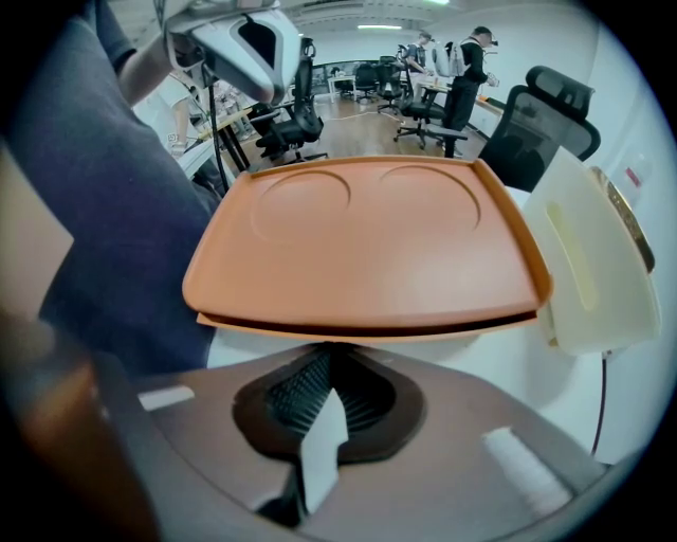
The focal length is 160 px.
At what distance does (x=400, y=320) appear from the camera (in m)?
0.072

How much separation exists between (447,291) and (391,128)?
2.871 m

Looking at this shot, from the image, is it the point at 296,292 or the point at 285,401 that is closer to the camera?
the point at 285,401

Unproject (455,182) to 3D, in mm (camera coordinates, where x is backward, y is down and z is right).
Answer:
(-109, -71, 100)

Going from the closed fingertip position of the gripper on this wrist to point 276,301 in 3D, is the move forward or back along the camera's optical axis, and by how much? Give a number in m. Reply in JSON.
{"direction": "back", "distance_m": 0.023}

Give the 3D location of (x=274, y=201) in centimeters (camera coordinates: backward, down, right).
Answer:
(-12.1, -5.3, -5.3)

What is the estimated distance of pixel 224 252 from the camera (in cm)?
10.4

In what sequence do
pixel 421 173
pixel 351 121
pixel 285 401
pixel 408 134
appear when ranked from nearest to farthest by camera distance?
pixel 285 401
pixel 421 173
pixel 408 134
pixel 351 121

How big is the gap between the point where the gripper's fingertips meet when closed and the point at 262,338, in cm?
7.2

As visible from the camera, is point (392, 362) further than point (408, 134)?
No

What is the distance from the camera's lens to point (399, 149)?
5.186 ft

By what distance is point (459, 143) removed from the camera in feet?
5.256

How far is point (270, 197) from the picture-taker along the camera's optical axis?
12.5 cm

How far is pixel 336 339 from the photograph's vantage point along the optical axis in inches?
3.99

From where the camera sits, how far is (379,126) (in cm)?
197.2

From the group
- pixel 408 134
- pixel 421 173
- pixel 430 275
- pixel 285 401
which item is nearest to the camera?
pixel 285 401

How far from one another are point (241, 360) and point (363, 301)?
0.138m

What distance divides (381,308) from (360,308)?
1.0cm

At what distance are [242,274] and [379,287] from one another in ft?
0.275

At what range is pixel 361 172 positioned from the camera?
0.407 feet

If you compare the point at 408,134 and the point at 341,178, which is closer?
the point at 341,178

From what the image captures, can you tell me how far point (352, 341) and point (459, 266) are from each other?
0.081 m

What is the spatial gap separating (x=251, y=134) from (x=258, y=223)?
394.7cm

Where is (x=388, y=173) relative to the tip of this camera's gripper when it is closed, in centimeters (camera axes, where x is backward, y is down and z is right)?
(-1.5, -13.2, 4.9)

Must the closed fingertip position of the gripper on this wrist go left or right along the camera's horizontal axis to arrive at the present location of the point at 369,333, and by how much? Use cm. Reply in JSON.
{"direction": "right", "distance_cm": 2.7}

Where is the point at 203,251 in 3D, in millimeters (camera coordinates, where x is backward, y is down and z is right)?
(-96, -11, -99)

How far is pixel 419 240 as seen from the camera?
0.089 m
